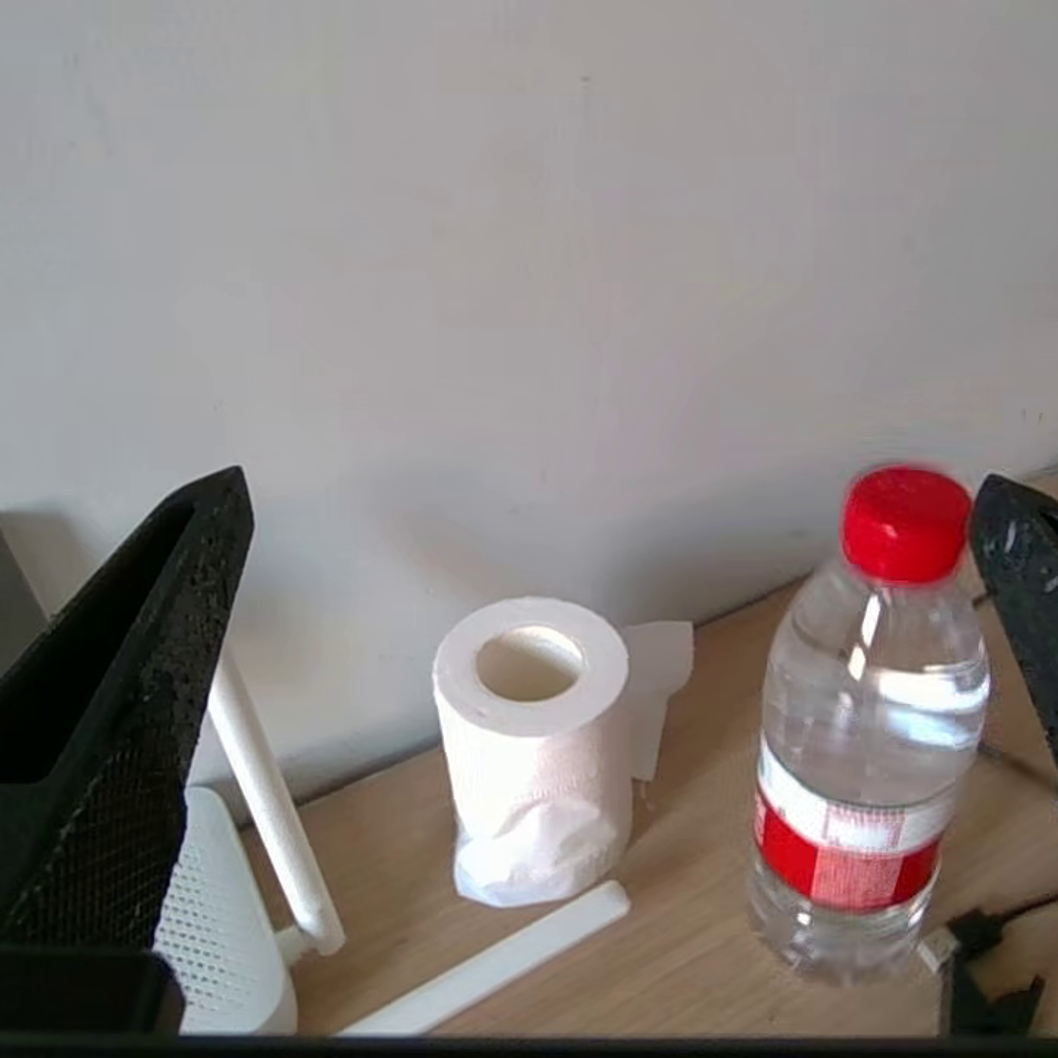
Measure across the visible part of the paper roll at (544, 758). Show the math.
True size ~ 12.6 cm
Edge pixels: (518, 903), (572, 604)
Size in pixels = sqrt((572 - 518)**2 + (903 - 604)**2) = 304 px
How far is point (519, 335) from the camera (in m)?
0.40
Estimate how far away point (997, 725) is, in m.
0.45
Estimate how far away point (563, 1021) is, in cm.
36.2
